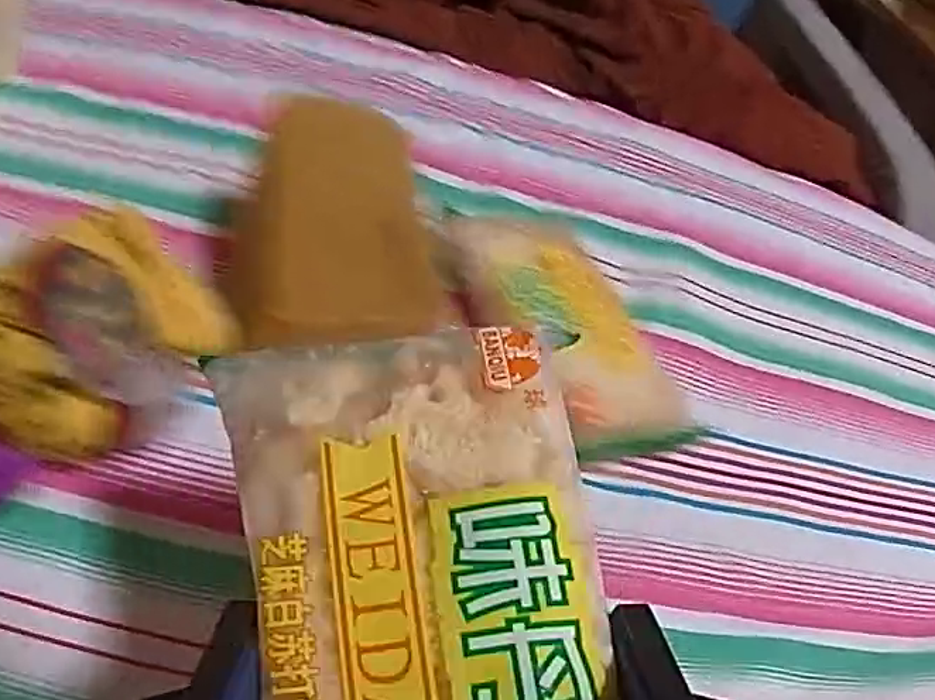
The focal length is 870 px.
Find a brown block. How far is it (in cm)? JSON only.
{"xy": [335, 242], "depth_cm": 22.1}
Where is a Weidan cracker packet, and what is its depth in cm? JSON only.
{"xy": [427, 651], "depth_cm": 10.4}
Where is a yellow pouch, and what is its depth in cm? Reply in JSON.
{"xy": [88, 326], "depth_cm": 17.4}
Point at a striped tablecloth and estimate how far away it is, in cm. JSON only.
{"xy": [865, 538], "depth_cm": 26.7}
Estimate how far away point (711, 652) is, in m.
0.22
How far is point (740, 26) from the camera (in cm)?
86.8
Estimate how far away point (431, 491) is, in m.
0.12
